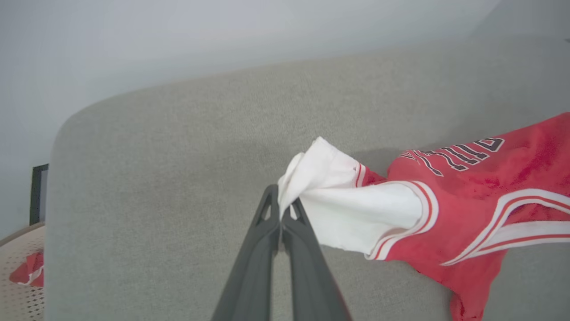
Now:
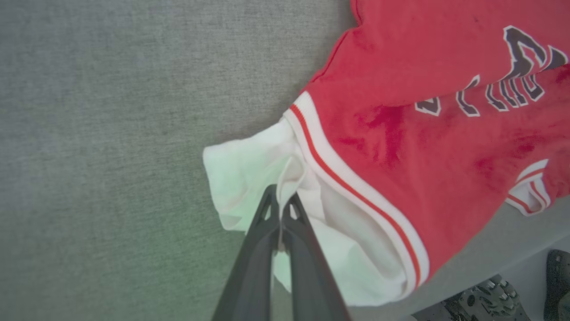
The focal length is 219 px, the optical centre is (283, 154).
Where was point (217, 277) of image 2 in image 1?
out of view
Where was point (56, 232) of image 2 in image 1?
out of view
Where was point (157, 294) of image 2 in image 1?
out of view
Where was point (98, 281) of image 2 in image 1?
out of view
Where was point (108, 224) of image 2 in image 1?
out of view
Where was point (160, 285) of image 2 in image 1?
out of view
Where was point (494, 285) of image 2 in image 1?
out of view
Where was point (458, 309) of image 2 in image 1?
out of view
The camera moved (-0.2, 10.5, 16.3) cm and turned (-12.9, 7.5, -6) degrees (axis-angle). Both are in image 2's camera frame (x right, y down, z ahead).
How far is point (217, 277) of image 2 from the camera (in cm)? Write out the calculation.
Match in image 1: out of view, so can't triangulate
Depth ≈ 12.8 cm
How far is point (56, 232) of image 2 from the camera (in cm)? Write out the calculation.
Match in image 1: out of view, so can't triangulate
Depth ≈ 10.8 cm
